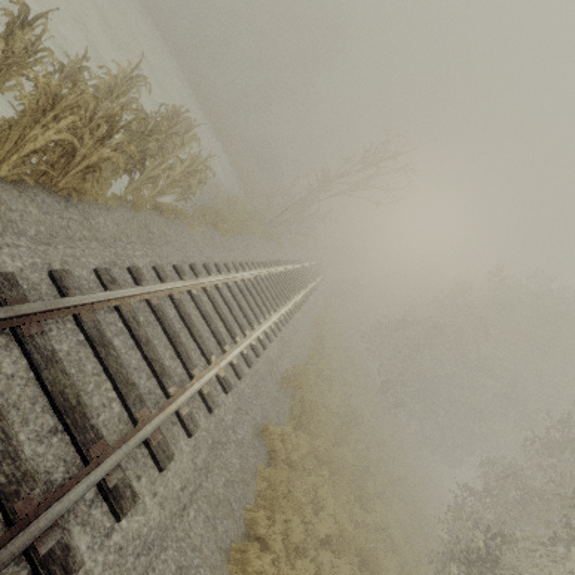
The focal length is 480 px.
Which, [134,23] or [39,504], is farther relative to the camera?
[134,23]

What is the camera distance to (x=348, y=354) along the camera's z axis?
107ft

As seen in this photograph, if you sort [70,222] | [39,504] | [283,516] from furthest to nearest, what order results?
[283,516] > [70,222] > [39,504]

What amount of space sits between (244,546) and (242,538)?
1.90 feet

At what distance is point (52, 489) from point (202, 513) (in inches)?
99.2

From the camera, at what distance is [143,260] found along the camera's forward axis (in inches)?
300

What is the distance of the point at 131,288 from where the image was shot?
6065 mm

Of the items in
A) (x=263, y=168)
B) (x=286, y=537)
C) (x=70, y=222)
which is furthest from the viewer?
(x=263, y=168)

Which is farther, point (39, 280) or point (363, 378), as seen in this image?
point (363, 378)

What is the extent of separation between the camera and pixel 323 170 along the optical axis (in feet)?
93.2

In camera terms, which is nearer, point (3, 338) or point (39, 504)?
point (39, 504)

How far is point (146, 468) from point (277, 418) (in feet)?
19.1

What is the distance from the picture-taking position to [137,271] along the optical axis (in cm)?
702

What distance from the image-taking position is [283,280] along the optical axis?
2160cm

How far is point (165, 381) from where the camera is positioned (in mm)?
5967

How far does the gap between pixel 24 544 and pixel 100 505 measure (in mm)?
1143

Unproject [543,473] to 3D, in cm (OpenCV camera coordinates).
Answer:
(1067, 799, 2203)

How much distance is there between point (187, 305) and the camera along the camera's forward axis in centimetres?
846

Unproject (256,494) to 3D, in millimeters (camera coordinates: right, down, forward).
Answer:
(-529, 3314, 7517)
